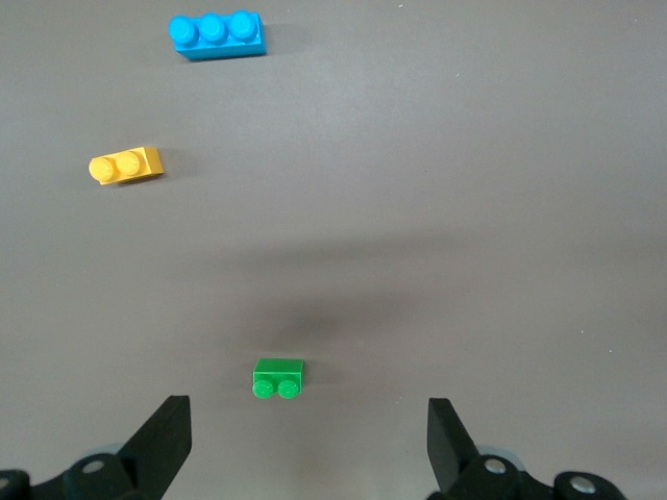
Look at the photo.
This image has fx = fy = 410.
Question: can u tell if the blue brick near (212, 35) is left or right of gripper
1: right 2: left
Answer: 2

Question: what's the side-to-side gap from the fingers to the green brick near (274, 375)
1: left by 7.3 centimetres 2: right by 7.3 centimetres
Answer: 1

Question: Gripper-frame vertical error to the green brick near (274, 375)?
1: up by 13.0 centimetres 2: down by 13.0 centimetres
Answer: 2

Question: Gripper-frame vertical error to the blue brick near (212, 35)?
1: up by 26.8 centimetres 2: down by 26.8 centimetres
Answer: 1

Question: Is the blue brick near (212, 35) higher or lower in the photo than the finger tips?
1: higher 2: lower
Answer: 1

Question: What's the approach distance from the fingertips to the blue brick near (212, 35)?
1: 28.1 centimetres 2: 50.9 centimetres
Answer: 1

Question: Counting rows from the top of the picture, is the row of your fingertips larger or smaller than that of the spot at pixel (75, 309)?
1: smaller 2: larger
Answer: 2

